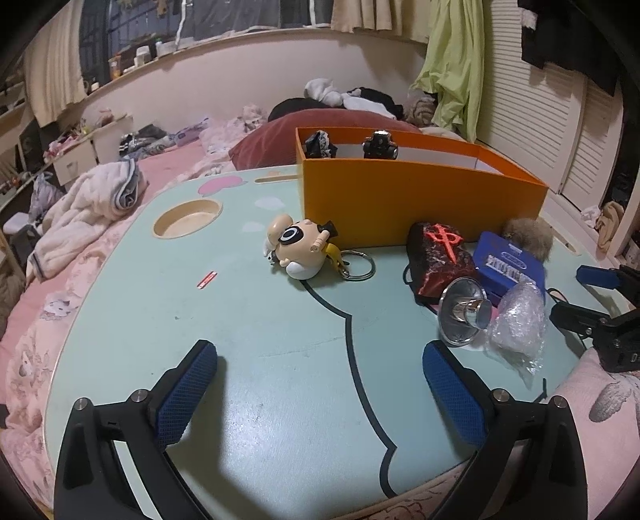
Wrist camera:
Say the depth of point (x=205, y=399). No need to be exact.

96 mm

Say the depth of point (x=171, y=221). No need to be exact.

232 mm

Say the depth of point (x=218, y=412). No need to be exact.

92 mm

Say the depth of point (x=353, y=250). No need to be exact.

176 mm

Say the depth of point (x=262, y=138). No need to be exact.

351 mm

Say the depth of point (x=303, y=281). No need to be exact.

154 mm

